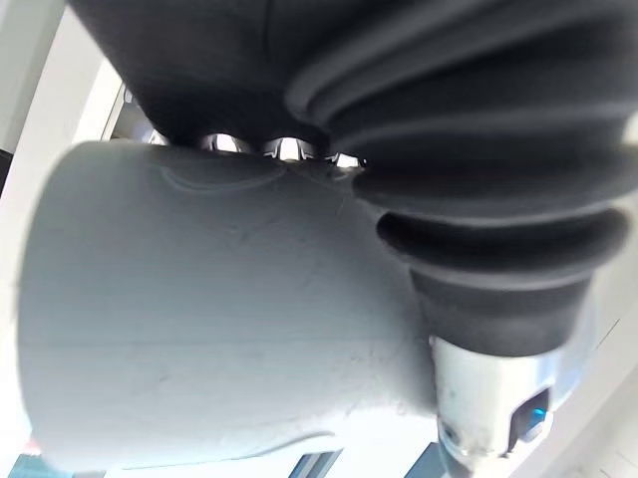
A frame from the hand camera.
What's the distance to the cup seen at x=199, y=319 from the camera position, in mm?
71 mm
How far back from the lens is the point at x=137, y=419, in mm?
71 mm
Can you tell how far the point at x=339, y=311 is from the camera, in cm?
7.8 cm
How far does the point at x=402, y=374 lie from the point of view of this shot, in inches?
3.3 in
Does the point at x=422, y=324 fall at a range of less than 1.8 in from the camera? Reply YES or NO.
NO
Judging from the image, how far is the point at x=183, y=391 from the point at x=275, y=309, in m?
0.028 m
